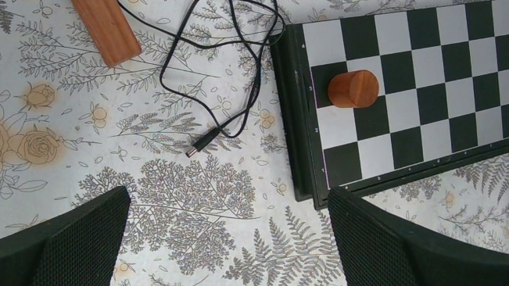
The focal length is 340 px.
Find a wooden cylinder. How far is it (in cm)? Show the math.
Location: (353, 85)
Endpoints: (327, 89), (378, 89)
Apparent size = 378 - 327 = 51 px
True size ≈ 3.9 cm
Depth = focal length * true size / apparent size = 340 * 3.9 / 51 = 26.0 cm
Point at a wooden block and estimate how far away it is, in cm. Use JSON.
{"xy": [112, 34], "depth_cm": 25.5}
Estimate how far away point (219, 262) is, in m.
0.308
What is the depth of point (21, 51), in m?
0.251
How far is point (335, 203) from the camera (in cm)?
14.0
